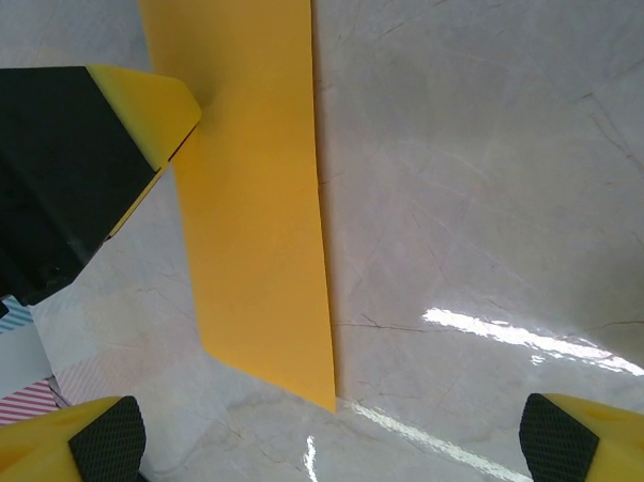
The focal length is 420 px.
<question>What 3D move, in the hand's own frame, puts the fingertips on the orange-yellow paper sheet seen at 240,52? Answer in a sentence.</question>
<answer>The hand-frame displacement from the fingertips to the orange-yellow paper sheet seen at 240,52 is 1.3 in left, 2.8 in up and 3.8 in forward.</answer>
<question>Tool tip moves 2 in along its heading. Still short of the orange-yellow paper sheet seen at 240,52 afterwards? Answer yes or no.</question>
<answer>yes</answer>
